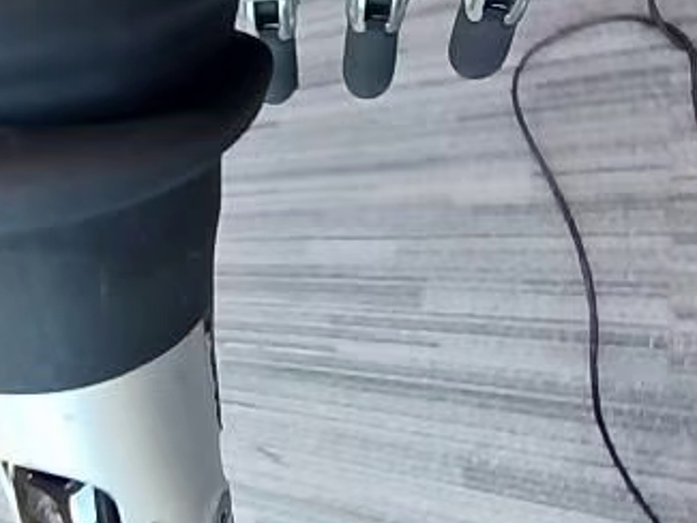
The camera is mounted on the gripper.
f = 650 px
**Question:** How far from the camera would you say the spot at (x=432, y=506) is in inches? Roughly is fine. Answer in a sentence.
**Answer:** The spot at (x=432, y=506) sits about 27 inches away.

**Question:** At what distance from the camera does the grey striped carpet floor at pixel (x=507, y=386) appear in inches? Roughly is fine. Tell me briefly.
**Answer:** About 26 inches from the camera.

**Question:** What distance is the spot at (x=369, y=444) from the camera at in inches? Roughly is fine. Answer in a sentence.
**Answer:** I'd say 28 inches.

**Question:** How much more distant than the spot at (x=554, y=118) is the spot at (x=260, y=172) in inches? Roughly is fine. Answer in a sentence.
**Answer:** The spot at (x=260, y=172) is farther by 7 inches.

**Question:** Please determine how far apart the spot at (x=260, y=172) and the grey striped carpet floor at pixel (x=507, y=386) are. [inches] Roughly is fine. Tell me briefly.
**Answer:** Around 17 inches, point to point.

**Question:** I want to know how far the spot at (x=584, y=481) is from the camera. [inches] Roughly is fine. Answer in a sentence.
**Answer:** That's 25 inches.

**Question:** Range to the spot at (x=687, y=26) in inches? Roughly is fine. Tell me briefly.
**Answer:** About 26 inches.

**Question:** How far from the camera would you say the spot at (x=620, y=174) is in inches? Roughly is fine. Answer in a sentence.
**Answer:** The camera is 26 inches from the spot at (x=620, y=174).

